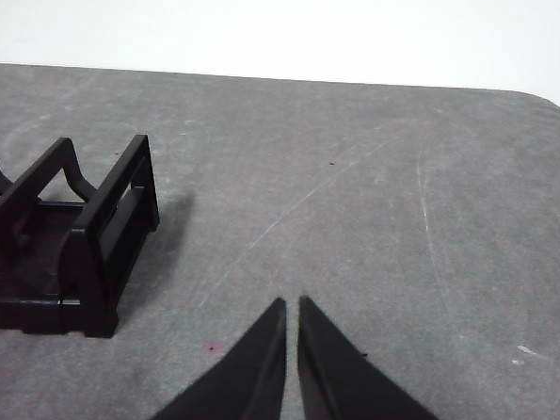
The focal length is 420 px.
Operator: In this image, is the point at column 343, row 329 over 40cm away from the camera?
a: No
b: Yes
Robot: a
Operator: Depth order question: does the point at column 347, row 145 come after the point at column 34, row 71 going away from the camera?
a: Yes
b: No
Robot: b
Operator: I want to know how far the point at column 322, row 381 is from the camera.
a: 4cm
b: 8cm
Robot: b
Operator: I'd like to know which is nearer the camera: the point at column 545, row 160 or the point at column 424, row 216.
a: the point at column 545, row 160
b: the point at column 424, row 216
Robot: b
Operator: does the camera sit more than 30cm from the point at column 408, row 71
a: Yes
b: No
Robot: a
